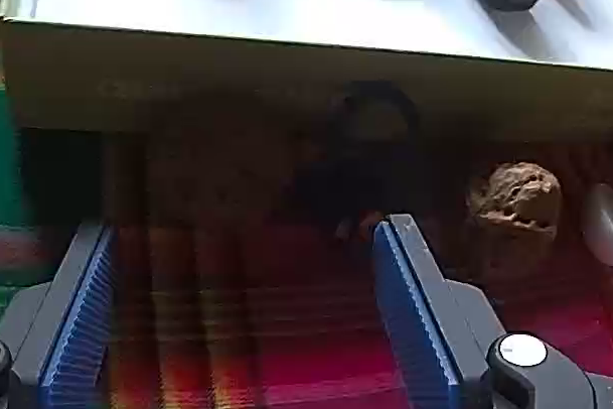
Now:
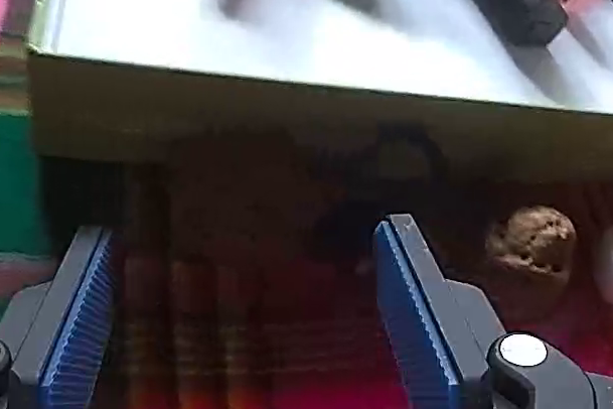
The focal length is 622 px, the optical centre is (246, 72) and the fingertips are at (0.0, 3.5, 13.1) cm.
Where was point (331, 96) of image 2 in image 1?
[300, 52]
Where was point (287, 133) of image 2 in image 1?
[261, 92]
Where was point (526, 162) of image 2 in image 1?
[509, 122]
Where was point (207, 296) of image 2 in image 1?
[188, 262]
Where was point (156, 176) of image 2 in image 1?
[133, 141]
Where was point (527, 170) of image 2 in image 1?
[510, 130]
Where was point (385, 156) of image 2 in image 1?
[364, 117]
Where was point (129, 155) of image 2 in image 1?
[107, 125]
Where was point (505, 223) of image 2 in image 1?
[487, 178]
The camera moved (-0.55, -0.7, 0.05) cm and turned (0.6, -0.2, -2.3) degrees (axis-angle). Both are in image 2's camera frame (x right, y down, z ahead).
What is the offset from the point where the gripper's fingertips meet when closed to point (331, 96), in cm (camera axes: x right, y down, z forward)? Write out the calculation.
In image 1: (300, 52)
Lens distortion: small
With the camera's turn undone = (300, 52) rotated by (-0.6, 0.2, 2.3) degrees = (303, 61)
Parallax in y = 61 − 96 = -35 px
Pixels from centre = 61 − 72 = -11 px
Depth = (focal length × move down − pixels from centre × move ahead) / parallax = (622 × (-0.7) − (-11) × 0.05) / (-35) = (-435.4 − (-0.55)) / (-35) = -434.85 / (-35) = 12.4 cm
Right of the camera = (x − centre x) × depth / focal length = (331 − 246) × 12.4 / 622 = 1.7 cm
Down from the camera = (y − centre y) × depth / focal length = (96 − 72) × 12.4 / 622 = 0.5 cm
Offset = (right, down, depth) − fingertips = (1.7, 0.5, 12.4) − (0.0, 3.5, 13.1) = (1.7, -3.0, -0.7) cm
Is that point where the fingertips would close? no
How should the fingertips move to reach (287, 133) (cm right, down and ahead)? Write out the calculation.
In image 1: (261, 92)
Lens distortion: small
With the camera's turn undone = (261, 92) rotated by (-0.6, 0.2, 2.3) degrees = (262, 99)
Parallax in y = 99 − 133 = -34 px
Pixels from centre = 99 − 72 = 27 px
Depth = (focal length × move down − pixels from centre × move ahead) / parallax = (622 × (-0.7) − 27 × 0.05) / (-34) = (-435.4 − 1.35) / (-34) = -436.75 / (-34) = 12.8 cm
Right of the camera = (x − centre x) × depth / focal length = (287 − 246) × 12.8 / 622 = 0.8 cm
Down from the camera = (y − centre y) × depth / focal length = (133 − 72) × 12.8 / 622 = 1.3 cm
Offset = (right, down, depth) − fingertips = (0.8, 1.3, 12.8) − (0.0, 3.5, 13.1) = (0.8, -2.2, -0.3) cm
Is that point where the fingertips would close? no
